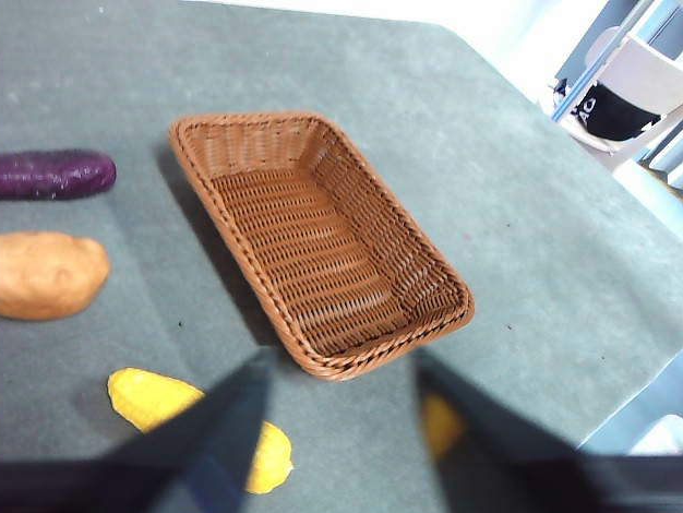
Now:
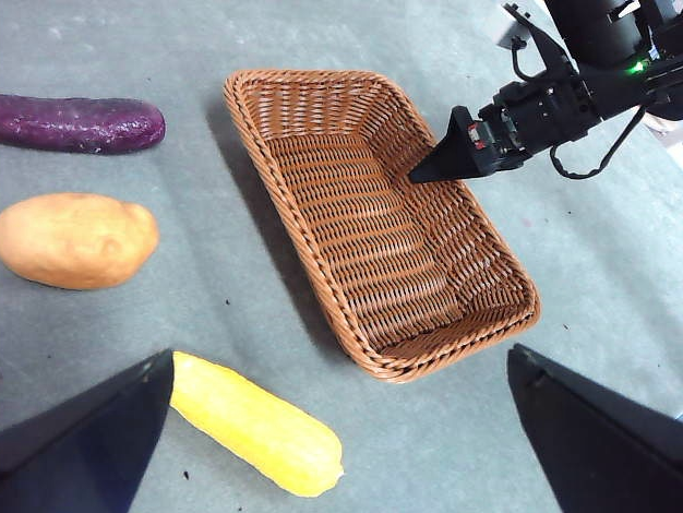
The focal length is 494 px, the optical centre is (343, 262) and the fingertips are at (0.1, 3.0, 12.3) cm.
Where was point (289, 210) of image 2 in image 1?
[232, 234]
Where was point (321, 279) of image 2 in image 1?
[263, 293]
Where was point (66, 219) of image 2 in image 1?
[20, 254]
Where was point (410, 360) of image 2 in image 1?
[350, 358]
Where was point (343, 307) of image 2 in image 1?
[284, 315]
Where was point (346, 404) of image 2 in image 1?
[298, 409]
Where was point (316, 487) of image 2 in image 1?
[267, 482]
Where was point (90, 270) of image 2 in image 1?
[45, 298]
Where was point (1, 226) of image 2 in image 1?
out of view
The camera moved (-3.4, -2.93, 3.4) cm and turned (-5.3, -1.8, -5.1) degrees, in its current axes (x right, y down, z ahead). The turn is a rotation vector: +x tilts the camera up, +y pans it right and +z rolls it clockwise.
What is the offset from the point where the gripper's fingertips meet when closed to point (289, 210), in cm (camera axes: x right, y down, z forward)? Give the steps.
Match in image 1: (232, 234)
Lens distortion: small
With the camera's turn undone = (232, 234) rotated by (5.3, 1.8, 5.1) degrees = (252, 179)
Disparity in x = 252 - 289 = -37 px
Pixels from centre = 252 - 343 = -91 px
Depth = (focal length * move right - pixels from centre * move ahead) / disparity = (494 * (-3.4) - (-91) * 3.4) / (-37) = (-1679.6 - (-309.4)) / (-37) = -1370.2 / (-37) = 37.0 cm
Right of the camera = (x - centre x) * depth / focal length = (289 - 343) * 37.0 / 494 = -4.0 cm
Down from the camera = (y - centre y) * depth / focal length = (210 - 262) * 37.0 / 494 = -3.9 cm
From the fingertips = (right, down, depth) - fingertips = (-4.0, -3.9, 37.0) - (0.1, 3.0, 12.3) = (-4.1, -6.9, 24.7) cm
Between the fingers? no
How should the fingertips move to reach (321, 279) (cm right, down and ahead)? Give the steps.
Match in image 1: (263, 293)
Lens distortion: small
With the camera's turn undone = (263, 293) rotated by (5.3, 1.8, 5.1) degrees = (279, 241)
Disparity in x = 279 - 321 = -42 px
Pixels from centre = 279 - 343 = -64 px
Depth = (focal length * move right - pixels from centre * move ahead) / disparity = (494 * (-3.4) - (-64) * 3.4) / (-42) = (-1679.6 - (-217.6)) / (-42) = -1462 / (-42) = 34.8 cm
Right of the camera = (x - centre x) * depth / focal length = (321 - 343) * 34.8 / 494 = -1.5 cm
Down from the camera = (y - centre y) * depth / focal length = (279 - 262) * 34.8 / 494 = 1.2 cm
From the fingertips = (right, down, depth) - fingertips = (-1.5, 1.2, 34.8) - (0.1, 3.0, 12.3) = (-1.6, -1.8, 22.5) cm
Between the fingers? no
